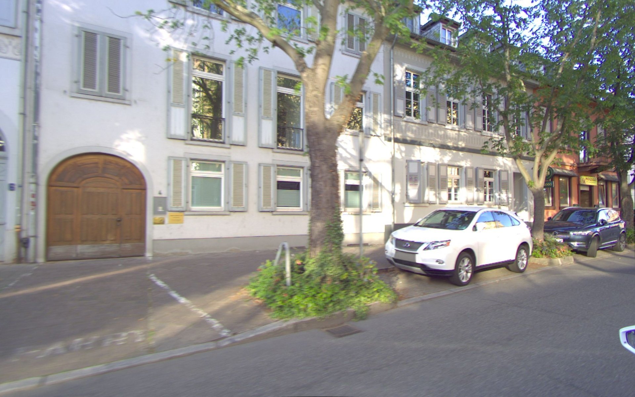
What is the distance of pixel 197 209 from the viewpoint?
32.4 ft

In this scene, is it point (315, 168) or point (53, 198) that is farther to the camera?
point (53, 198)

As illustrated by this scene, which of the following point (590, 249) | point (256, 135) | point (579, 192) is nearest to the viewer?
point (256, 135)

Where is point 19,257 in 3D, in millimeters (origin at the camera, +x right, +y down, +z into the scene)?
(-7257, 1319, 7850)

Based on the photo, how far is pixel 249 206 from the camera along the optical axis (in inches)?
421

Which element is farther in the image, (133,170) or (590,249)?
(590,249)

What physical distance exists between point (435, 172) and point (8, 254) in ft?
48.5

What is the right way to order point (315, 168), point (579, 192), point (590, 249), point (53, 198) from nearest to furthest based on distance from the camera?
1. point (315, 168)
2. point (53, 198)
3. point (590, 249)
4. point (579, 192)

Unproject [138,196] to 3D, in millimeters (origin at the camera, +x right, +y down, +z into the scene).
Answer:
(-5181, -113, 9280)

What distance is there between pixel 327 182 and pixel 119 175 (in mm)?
6769

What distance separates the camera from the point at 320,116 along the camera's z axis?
555cm

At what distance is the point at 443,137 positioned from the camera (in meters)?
15.2

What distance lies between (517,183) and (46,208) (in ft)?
69.1

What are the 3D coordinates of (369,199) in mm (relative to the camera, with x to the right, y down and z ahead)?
(1979, -64, 12969)

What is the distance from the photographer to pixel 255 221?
424 inches

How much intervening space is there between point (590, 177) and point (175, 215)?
25.2 m

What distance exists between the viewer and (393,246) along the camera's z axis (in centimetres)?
769

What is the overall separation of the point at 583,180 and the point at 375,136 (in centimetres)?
1674

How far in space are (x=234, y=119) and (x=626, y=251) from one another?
15091 millimetres

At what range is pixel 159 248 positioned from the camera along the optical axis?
9.39m

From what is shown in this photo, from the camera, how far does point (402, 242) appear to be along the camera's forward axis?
7.54 metres

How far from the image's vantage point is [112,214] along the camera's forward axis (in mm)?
9015

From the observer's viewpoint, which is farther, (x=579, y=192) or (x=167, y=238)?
(x=579, y=192)
